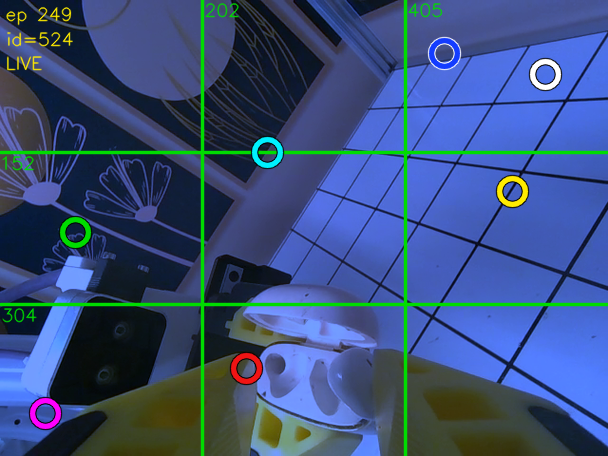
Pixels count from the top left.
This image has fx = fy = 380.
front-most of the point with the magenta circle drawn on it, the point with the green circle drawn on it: point with the magenta circle drawn on it
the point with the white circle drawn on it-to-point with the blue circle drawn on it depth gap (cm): 20.5
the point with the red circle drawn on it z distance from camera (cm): 8.2
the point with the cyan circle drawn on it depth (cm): 79.8
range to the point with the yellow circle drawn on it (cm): 43.4
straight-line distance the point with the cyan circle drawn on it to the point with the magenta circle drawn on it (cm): 57.4
